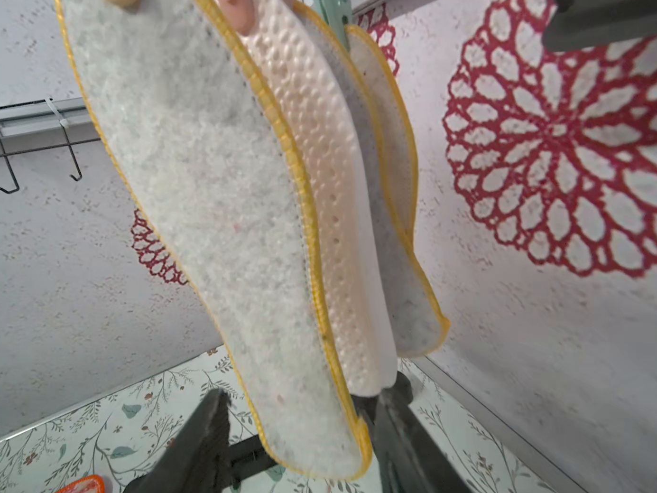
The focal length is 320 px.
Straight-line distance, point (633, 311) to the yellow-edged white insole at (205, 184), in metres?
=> Straight line: 0.30m.
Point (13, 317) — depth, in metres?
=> Its depth is about 0.44m.
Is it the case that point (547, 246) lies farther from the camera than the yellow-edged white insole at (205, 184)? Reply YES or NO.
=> YES
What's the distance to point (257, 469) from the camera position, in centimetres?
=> The camera is 34cm from point (257, 469).
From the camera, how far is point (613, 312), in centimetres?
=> Close to 26cm.
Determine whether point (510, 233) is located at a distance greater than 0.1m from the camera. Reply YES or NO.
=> YES
